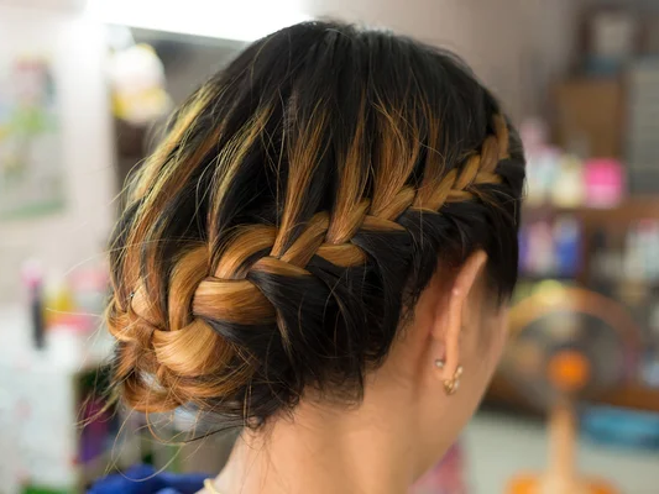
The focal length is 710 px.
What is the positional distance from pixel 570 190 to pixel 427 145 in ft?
7.47

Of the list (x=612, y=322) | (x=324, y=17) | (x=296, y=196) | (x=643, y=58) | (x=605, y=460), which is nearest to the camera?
(x=296, y=196)

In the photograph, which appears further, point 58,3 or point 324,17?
point 58,3

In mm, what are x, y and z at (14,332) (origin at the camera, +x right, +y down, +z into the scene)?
(-591, 161, 1315)

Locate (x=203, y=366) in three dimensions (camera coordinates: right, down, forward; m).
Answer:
(-0.09, 0.09, 0.52)

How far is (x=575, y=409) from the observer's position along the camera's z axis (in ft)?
7.61

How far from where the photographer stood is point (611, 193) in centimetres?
266

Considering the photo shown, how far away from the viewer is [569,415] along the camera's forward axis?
6.98 feet

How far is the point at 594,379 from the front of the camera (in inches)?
83.0

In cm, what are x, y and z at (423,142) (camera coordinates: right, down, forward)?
(7, -8, 55)

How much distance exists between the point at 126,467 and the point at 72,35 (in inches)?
35.6

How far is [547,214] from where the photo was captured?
2.65 metres

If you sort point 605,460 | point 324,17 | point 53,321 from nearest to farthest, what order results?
point 324,17, point 53,321, point 605,460

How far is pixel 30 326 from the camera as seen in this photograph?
1.30m

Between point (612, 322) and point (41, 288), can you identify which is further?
point (612, 322)

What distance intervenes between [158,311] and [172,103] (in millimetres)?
1209

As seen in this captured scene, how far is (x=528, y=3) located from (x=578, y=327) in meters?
2.43

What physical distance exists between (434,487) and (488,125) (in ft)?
3.64

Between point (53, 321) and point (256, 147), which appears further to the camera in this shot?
point (53, 321)

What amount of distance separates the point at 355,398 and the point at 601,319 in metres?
1.65

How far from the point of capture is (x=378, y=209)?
0.53 metres

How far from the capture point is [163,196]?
21.5 inches

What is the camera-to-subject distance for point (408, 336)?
1.96 ft
